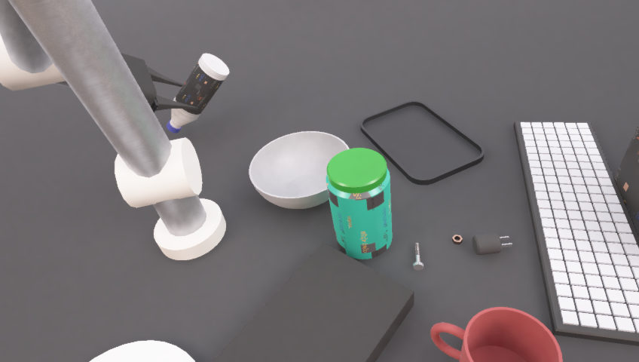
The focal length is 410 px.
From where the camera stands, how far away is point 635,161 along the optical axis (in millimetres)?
591

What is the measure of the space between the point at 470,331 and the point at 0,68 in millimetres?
757

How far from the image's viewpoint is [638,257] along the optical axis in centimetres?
53.3

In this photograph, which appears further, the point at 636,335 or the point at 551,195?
the point at 551,195

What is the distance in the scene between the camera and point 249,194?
0.760 m

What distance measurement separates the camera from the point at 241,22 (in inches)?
57.08

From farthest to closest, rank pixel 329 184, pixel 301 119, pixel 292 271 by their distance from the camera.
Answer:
1. pixel 301 119
2. pixel 292 271
3. pixel 329 184

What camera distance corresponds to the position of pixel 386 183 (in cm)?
53.6

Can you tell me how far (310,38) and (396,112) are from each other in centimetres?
51.2

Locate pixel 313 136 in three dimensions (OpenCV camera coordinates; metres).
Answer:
(-0.011, -0.085, 0.771)

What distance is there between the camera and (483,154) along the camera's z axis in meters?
0.733

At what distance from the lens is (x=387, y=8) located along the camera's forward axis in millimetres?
1346

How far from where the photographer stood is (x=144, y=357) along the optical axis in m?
0.535

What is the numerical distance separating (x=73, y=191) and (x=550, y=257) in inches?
34.67

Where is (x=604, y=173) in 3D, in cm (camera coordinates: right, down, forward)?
(45.5, -1.1, 65.0)

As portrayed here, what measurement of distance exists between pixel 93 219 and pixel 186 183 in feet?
1.044

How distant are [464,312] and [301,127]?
52.6 centimetres

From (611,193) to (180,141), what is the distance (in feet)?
2.129

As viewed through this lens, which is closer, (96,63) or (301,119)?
(96,63)

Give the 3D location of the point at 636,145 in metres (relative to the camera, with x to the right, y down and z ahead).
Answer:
(0.457, -0.051, 0.587)

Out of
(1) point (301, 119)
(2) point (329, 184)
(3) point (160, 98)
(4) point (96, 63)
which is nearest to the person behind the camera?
(4) point (96, 63)

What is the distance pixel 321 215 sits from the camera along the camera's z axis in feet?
2.280
